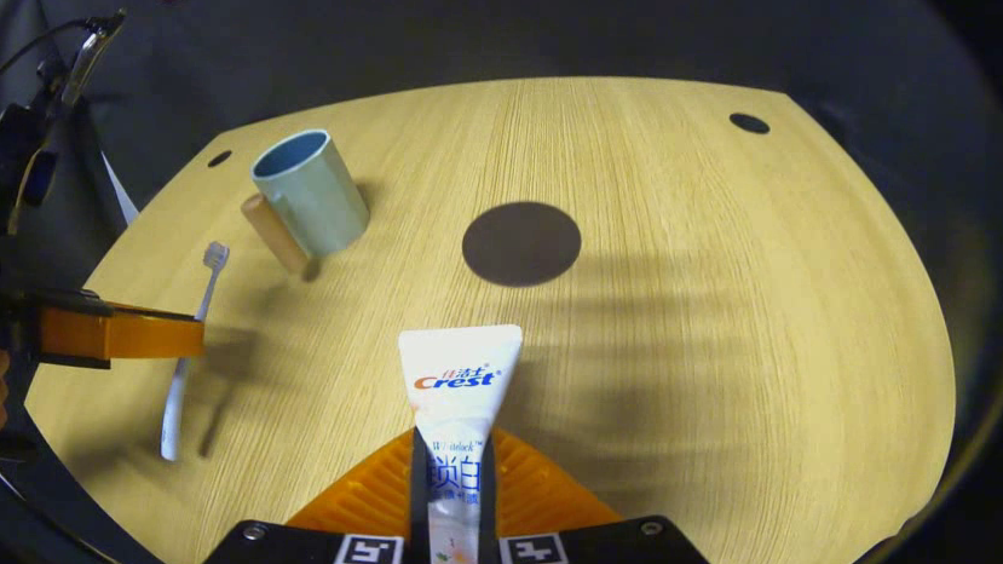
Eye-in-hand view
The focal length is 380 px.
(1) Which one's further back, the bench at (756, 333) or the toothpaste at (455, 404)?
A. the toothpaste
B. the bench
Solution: B
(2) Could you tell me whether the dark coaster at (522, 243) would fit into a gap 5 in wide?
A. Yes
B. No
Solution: A
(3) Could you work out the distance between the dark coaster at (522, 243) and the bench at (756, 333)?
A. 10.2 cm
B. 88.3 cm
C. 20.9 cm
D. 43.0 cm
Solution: C
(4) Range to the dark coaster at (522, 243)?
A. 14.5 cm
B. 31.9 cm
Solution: B
